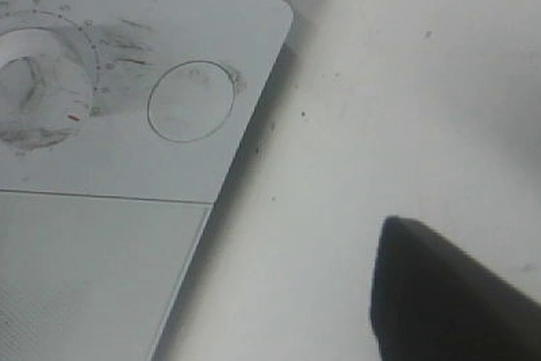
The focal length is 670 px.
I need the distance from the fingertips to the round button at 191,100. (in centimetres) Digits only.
13.9
